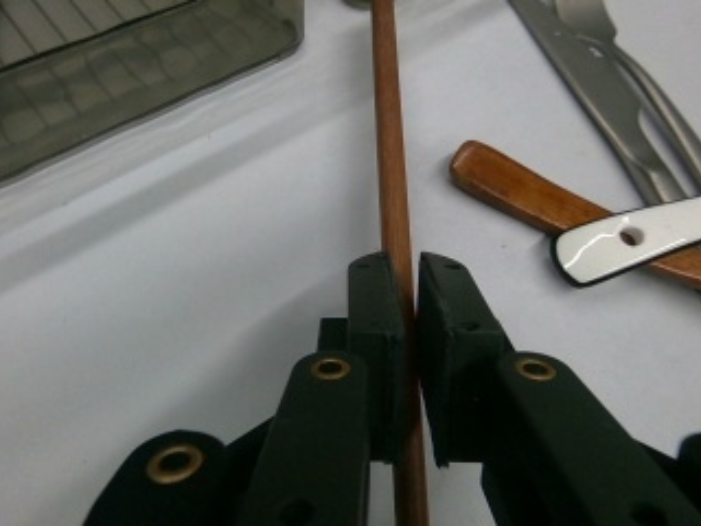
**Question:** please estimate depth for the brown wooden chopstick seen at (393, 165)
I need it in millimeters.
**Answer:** about 121 millimeters

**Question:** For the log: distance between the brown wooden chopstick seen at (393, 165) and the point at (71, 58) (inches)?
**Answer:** about 3.4 inches

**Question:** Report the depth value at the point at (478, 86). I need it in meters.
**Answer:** about 0.173 meters

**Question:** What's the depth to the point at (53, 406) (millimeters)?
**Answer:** about 112 millimeters

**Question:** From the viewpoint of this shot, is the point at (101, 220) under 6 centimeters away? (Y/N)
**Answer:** N

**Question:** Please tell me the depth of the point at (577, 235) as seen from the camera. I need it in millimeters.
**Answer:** about 133 millimeters

